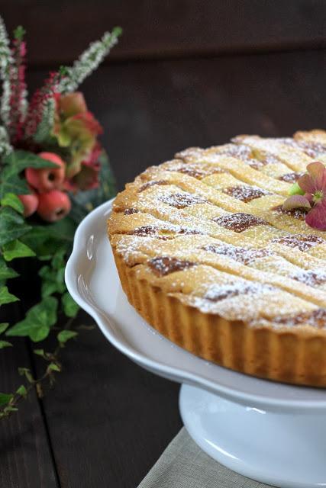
For the green leaf at <94, 194> versus the beige linen napkin, the deeper object is the green leaf.
Checking the pink heather sprig at <17, 88> against the tart lattice strip at <224, 293>, the one with less depth is the tart lattice strip.
The rose hip cluster lies at roughly 88.4 centimeters from the camera.
The estimated distance from the rose hip cluster at <46, 191> to the green leaf at <94, 194> is 9.2 centimeters.
Pixel <180, 410> lies at roughly 73.4 centimeters from the camera.
Between pixel <255, 337> and pixel <31, 131>, the one more in the foreground is pixel <255, 337>.
The estimated depth of pixel <234, 339> from the camera is 61.9 centimeters.
